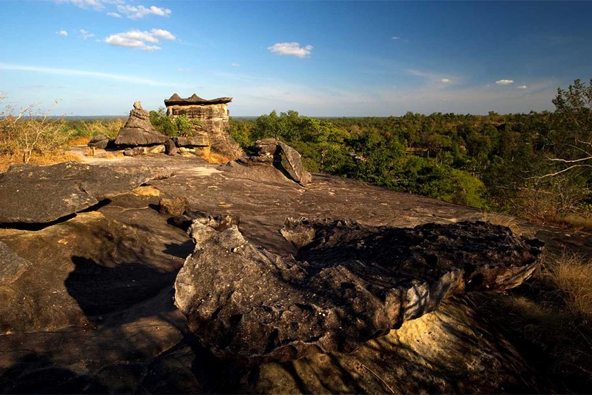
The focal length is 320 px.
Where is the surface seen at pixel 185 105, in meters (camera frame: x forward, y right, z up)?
(21.97, -7.56, 6.34)

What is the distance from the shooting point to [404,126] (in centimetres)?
7200

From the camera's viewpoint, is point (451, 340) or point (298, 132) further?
point (298, 132)

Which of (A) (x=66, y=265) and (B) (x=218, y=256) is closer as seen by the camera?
(B) (x=218, y=256)

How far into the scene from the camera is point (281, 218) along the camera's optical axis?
8289 mm

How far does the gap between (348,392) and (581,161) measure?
46.0 feet

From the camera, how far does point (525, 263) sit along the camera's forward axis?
121 inches

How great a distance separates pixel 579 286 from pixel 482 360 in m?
2.64

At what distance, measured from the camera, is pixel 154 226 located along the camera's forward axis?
6.86 m

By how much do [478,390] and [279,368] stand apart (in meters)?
1.53

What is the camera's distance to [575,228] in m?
8.75

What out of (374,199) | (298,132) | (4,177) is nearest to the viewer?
(4,177)

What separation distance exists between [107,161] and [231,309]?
45.5ft

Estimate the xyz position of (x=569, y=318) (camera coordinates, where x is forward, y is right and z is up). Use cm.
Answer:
(371, 317, -141)

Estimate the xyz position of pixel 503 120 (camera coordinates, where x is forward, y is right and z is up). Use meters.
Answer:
(77.56, 50.25, 18.55)

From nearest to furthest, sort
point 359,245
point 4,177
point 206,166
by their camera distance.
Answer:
point 359,245 → point 4,177 → point 206,166

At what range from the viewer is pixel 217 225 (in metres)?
6.33

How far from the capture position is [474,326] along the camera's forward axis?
3.17 metres

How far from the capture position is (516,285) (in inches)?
121

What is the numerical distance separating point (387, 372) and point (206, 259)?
68.5 inches

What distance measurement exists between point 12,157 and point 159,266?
1060cm

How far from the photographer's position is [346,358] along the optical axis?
2547mm

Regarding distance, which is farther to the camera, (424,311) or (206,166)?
(206,166)
